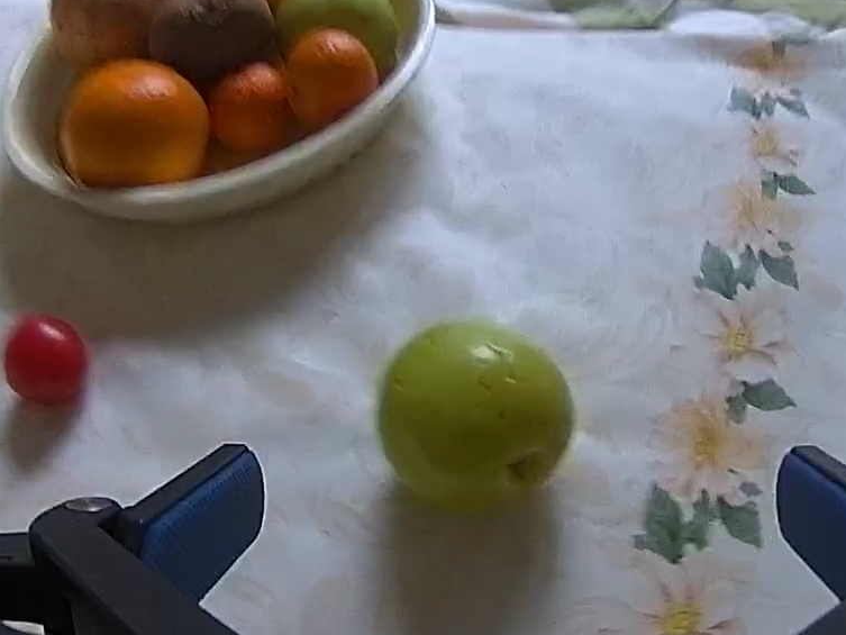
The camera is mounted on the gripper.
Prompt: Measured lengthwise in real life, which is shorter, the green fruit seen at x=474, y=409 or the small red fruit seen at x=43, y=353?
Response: small red fruit

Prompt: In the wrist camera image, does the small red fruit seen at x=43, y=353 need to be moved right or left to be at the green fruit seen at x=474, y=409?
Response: right

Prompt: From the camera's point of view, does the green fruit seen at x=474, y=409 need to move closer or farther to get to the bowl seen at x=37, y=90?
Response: farther

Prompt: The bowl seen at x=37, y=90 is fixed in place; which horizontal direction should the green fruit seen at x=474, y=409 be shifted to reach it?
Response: left

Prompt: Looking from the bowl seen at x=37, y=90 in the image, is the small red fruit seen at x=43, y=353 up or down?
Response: down

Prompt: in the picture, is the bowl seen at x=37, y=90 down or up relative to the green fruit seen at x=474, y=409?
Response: up

